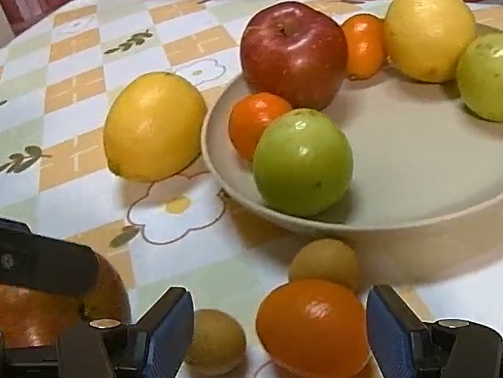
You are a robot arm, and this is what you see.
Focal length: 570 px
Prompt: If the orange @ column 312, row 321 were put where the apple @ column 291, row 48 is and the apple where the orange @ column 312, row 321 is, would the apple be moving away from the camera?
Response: no

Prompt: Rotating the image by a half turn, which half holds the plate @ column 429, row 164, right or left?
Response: left

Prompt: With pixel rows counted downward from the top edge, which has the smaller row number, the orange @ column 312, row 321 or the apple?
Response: the apple

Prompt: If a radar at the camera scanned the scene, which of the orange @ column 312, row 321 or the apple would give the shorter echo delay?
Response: the orange

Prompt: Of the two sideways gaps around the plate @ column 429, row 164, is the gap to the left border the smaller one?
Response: no

